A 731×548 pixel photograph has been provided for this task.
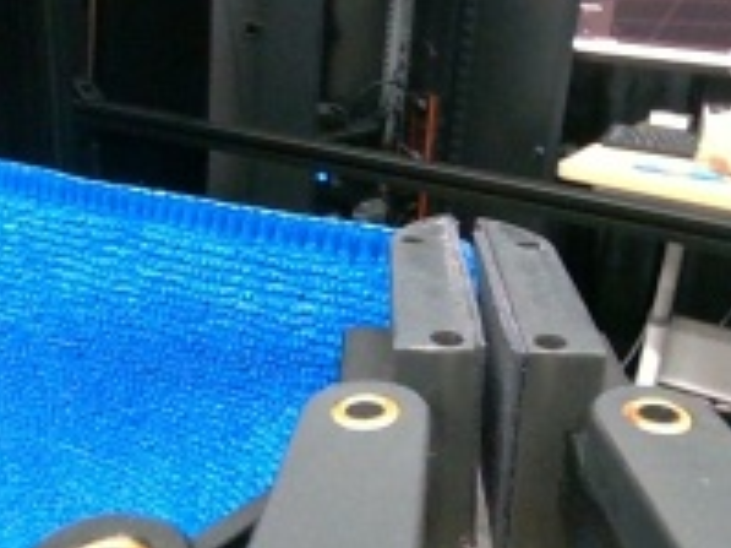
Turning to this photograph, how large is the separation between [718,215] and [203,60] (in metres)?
0.873

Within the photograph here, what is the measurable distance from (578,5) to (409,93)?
0.738m

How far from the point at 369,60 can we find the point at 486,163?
46.2cm

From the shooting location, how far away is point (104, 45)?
145.7 centimetres

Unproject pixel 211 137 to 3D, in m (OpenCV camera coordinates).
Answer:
(-0.248, -0.221, 1.301)

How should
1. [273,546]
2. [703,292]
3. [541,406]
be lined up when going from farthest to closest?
[703,292]
[541,406]
[273,546]

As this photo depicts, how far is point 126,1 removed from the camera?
1408mm

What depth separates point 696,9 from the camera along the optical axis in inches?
53.38

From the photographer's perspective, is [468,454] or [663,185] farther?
[663,185]

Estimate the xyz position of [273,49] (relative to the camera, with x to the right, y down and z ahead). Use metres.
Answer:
(-0.175, -0.433, 1.542)

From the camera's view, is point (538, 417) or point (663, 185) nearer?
point (538, 417)

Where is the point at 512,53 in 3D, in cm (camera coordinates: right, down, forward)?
(30.9, -46.3, 165.4)

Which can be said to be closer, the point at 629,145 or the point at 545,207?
the point at 545,207

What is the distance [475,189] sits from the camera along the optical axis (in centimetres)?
107.3

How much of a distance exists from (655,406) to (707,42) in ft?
4.833

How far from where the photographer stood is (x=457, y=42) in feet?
6.423

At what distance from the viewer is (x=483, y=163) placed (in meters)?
1.821

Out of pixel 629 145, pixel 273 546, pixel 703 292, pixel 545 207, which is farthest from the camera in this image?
pixel 703 292

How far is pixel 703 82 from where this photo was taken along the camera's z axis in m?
1.710

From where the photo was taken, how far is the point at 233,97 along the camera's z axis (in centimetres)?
162.0

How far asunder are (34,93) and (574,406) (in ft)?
5.051

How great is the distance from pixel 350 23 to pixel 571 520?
2.026 metres

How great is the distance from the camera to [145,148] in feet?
5.004
